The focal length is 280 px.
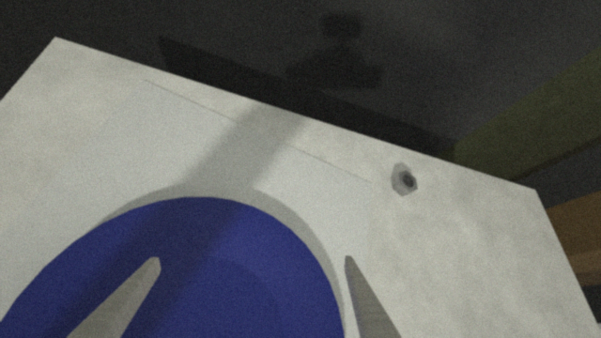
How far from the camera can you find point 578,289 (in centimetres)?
46.4

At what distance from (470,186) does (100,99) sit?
1.820ft

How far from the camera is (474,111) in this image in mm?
689

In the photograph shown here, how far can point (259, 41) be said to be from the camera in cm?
55.3

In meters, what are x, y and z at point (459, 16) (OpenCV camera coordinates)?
(0.282, -0.270, 0.497)

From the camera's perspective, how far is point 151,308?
0.227 meters

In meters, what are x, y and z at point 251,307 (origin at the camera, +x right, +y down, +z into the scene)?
(-0.045, 0.126, 0.255)

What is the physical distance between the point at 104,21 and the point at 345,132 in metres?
1.251

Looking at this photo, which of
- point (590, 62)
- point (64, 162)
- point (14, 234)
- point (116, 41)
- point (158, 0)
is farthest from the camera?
point (116, 41)

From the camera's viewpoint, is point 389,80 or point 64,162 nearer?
point 64,162

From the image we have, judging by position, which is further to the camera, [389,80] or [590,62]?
[590,62]

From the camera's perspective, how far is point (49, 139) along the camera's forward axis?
26.4 cm

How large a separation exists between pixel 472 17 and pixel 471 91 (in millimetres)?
188

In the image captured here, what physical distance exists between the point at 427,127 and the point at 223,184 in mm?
620

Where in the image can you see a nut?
(400, 185)

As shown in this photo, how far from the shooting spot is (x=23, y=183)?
0.239 metres

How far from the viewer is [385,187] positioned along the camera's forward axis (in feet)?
1.330

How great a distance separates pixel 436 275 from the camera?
0.363 m
